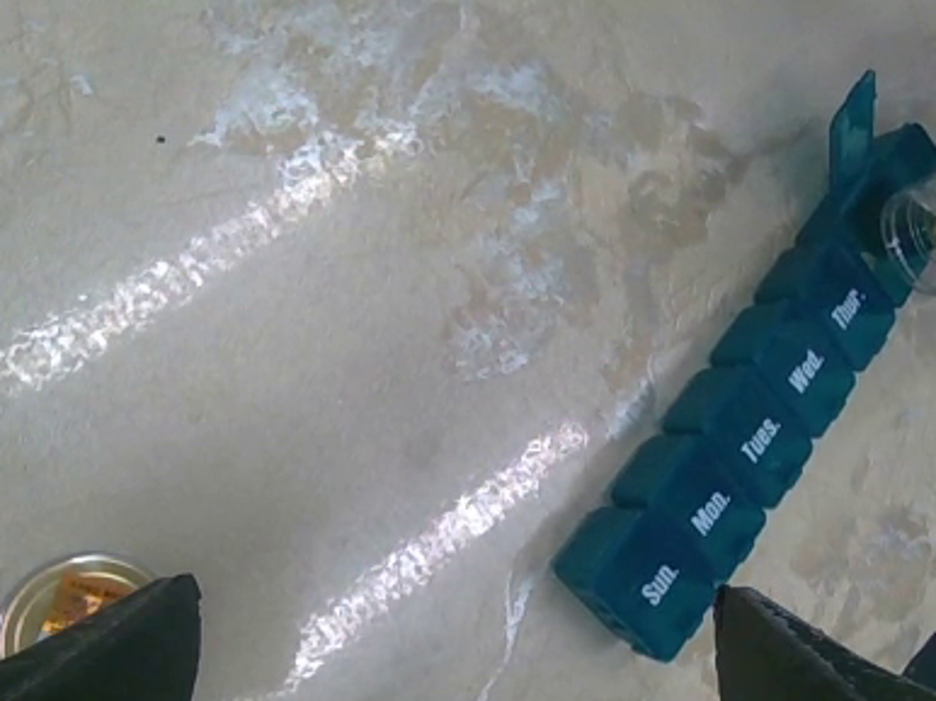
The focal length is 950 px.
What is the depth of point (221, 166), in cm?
24.0
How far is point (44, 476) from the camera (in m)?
0.22
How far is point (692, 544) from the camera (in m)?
0.27
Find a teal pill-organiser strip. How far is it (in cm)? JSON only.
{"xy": [648, 561], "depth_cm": 26.3}
